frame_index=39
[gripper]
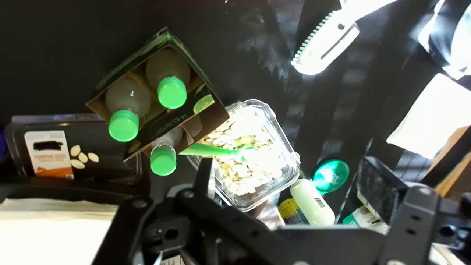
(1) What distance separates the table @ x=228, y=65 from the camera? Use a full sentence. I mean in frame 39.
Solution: The distance between the lens and the table @ x=228, y=65 is 40.9 cm.
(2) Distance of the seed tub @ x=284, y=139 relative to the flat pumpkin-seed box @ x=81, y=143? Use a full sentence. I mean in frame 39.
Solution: Measured in 3D, the distance from the flat pumpkin-seed box @ x=81, y=143 to the seed tub @ x=284, y=139 is 30.8 cm.
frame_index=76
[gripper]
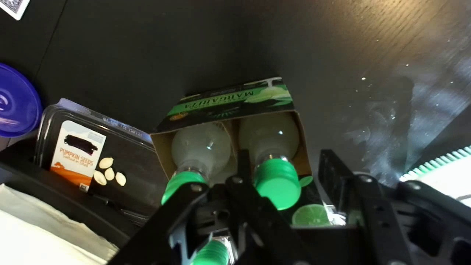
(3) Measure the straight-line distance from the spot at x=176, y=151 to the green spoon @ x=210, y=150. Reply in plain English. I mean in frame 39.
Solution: Straight-line distance, the spot at x=176, y=151 to the green spoon @ x=210, y=150: 7.4 cm.
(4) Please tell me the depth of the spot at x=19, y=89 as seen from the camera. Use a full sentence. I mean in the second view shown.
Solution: The distance between the lens and the spot at x=19, y=89 is 29.6 cm.
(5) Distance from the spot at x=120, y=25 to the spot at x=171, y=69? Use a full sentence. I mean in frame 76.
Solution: From the spot at x=171, y=69 to the spot at x=120, y=25 it is 6.3 cm.
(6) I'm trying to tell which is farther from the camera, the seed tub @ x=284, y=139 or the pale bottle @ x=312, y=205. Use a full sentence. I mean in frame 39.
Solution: Of the pair the seed tub @ x=284, y=139 and the pale bottle @ x=312, y=205, the one farther out is the pale bottle.
